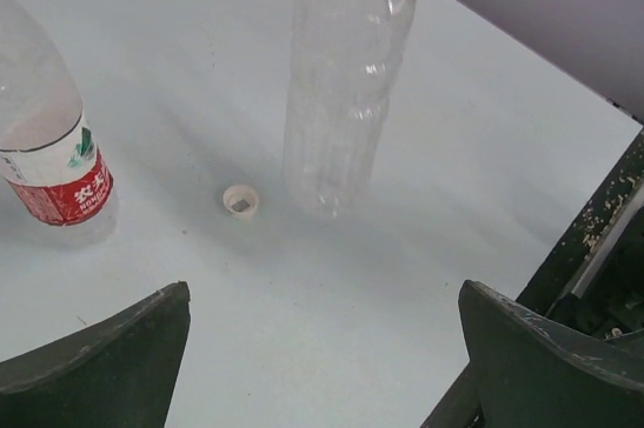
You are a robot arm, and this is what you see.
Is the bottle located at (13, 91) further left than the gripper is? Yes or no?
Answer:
Yes
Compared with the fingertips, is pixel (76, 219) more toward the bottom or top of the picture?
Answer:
Top
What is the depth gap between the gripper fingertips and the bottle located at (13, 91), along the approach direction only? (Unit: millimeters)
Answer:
130
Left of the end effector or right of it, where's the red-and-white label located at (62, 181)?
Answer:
left
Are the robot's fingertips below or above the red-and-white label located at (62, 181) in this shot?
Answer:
Below
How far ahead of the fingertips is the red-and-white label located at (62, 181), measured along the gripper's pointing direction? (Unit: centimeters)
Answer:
13.8
